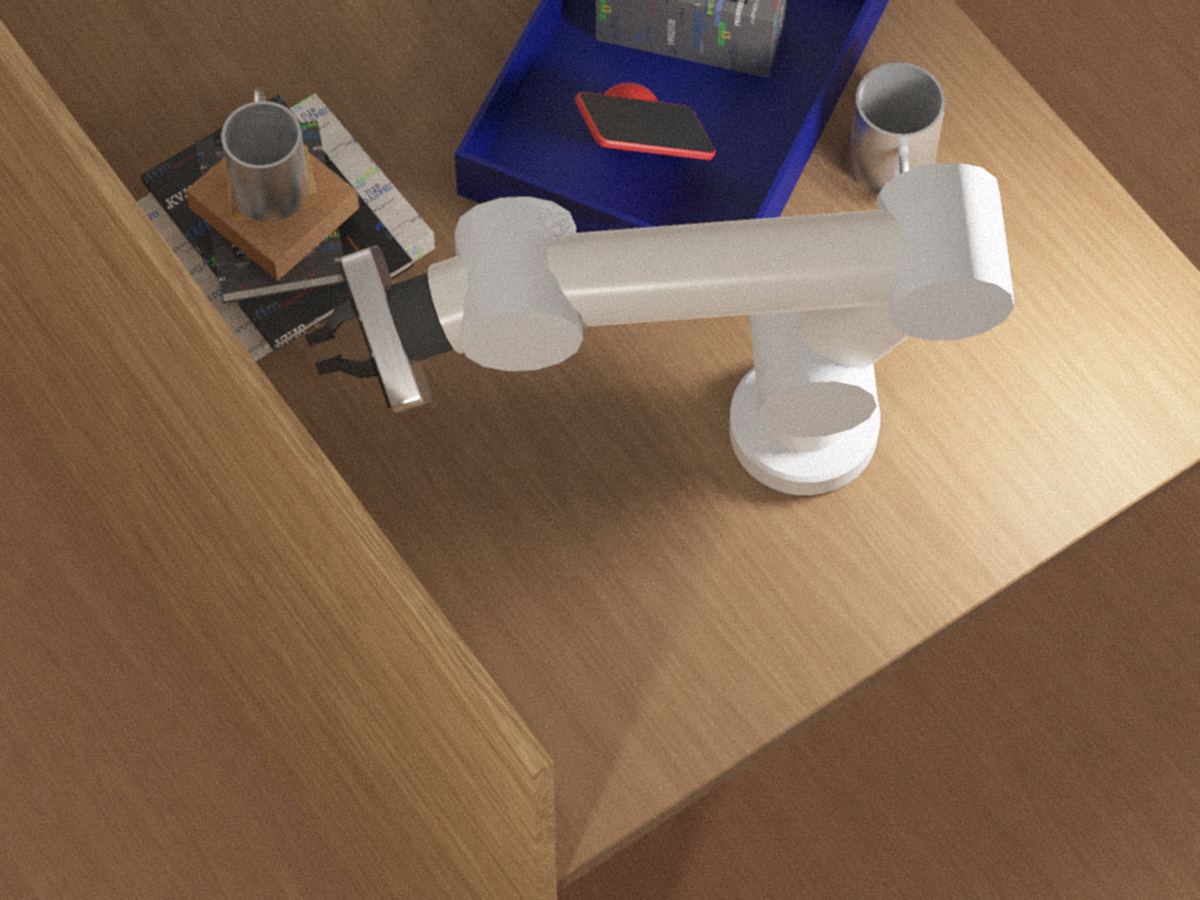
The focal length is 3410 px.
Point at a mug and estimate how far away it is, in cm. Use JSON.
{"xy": [895, 123], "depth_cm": 340.4}
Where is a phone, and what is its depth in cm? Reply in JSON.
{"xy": [644, 125], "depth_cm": 329.4}
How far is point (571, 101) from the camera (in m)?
3.418
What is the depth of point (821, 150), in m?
3.395
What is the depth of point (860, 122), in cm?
329.7
